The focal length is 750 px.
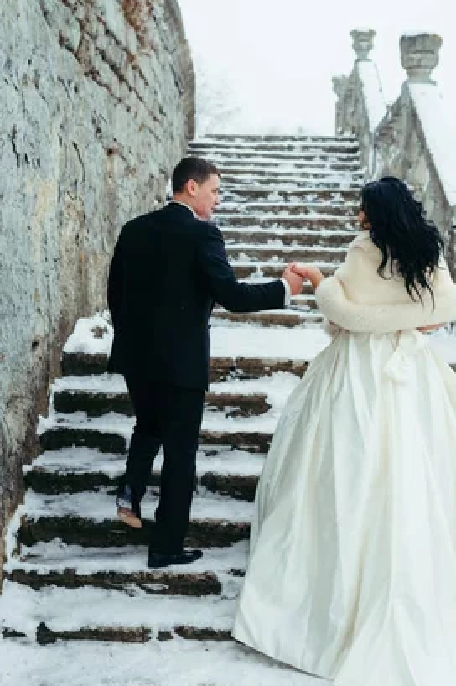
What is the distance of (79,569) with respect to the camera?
9.60ft

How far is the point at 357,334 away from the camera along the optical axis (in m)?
2.77

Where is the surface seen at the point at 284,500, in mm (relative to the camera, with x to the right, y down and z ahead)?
(203, 571, 2676)

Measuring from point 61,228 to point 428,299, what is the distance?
1.87 meters

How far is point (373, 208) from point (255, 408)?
55.6 inches

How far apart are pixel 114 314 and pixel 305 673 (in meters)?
1.56

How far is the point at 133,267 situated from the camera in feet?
9.53

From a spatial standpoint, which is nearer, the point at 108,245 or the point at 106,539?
the point at 106,539

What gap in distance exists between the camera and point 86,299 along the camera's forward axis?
417 centimetres

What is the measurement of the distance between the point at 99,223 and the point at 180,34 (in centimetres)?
333

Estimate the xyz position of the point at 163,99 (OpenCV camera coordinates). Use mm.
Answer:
(-543, -2061, 6613)

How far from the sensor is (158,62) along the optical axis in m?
6.18

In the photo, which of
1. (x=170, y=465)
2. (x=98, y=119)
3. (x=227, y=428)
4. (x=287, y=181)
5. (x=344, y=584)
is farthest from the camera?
(x=287, y=181)

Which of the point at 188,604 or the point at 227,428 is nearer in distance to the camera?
the point at 188,604

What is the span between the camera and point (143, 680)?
249cm

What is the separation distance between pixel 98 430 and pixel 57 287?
28.1 inches

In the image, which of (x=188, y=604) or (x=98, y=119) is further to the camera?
(x=98, y=119)

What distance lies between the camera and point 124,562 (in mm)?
2987

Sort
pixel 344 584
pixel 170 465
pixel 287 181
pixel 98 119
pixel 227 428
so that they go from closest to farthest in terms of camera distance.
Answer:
pixel 344 584, pixel 170 465, pixel 227 428, pixel 98 119, pixel 287 181

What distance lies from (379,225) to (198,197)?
754mm

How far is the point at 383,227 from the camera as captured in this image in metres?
2.60

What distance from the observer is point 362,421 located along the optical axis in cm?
261

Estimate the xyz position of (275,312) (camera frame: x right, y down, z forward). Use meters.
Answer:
(0.33, -0.20, 5.20)
